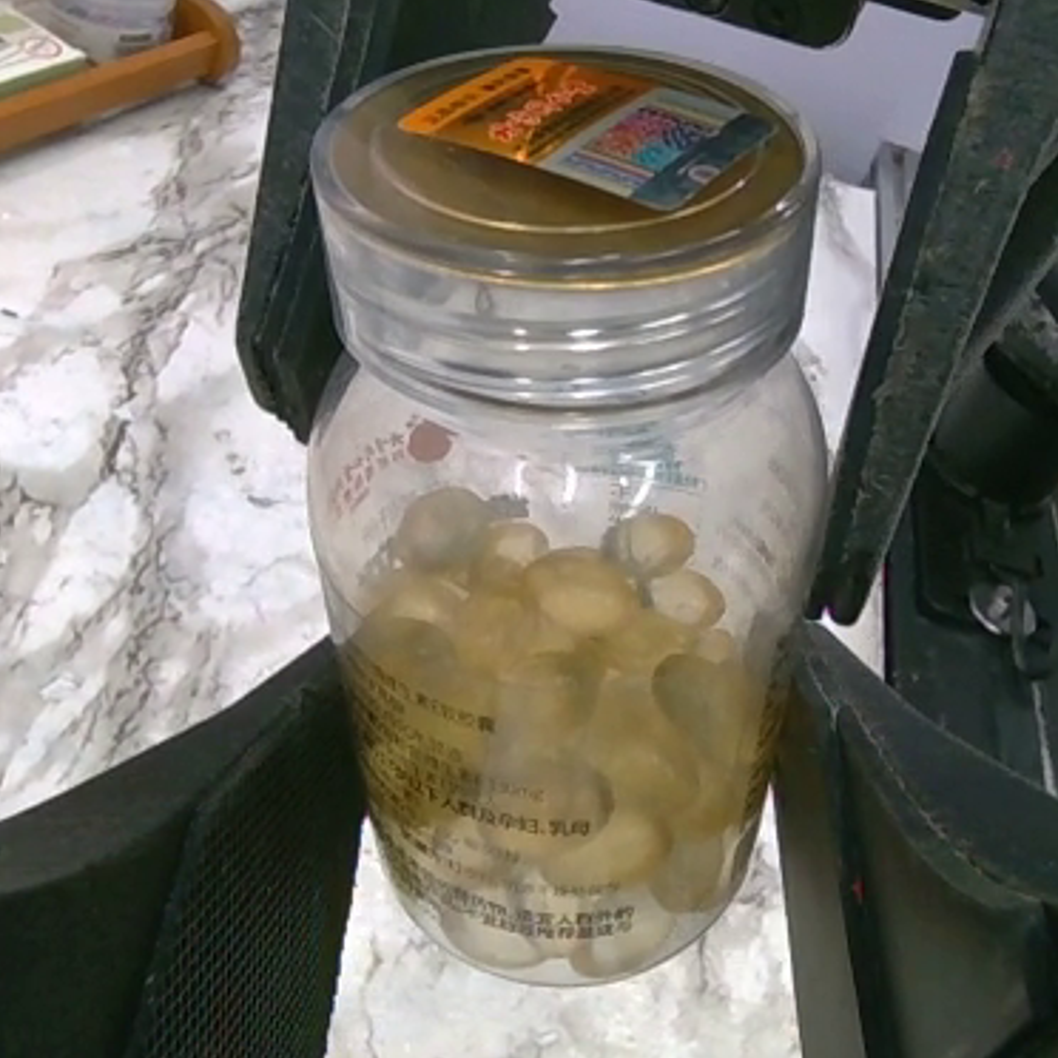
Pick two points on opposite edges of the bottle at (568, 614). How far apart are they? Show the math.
Actual size ~ 10.0 cm
Endpoints: (568, 49), (568, 982)
Apparent size = 982 - 49 = 933 px
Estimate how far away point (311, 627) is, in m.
0.38
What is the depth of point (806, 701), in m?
0.12
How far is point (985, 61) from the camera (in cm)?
8.7
